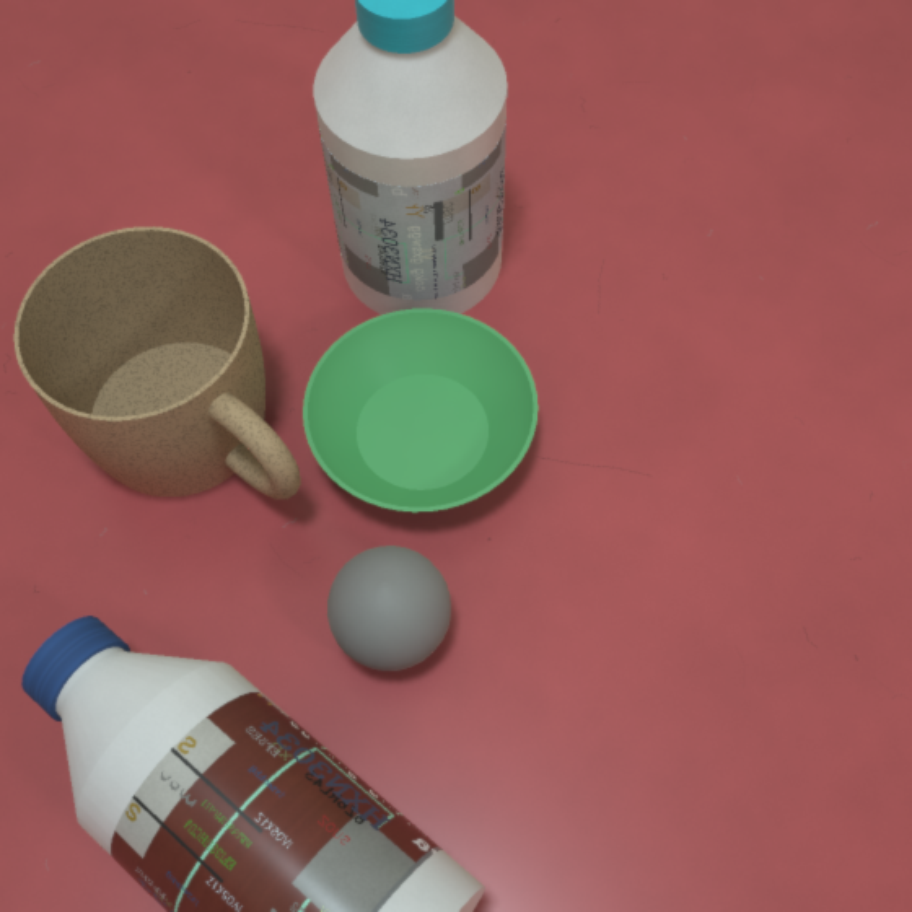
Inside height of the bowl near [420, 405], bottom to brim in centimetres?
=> 1.8 cm.
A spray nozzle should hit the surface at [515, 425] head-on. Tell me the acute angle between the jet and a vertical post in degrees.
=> 50°.
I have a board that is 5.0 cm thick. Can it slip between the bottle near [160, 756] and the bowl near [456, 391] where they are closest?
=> Yes.
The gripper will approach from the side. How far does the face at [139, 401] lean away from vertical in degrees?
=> 90°.
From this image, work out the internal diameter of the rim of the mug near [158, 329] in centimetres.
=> 7.2 cm.
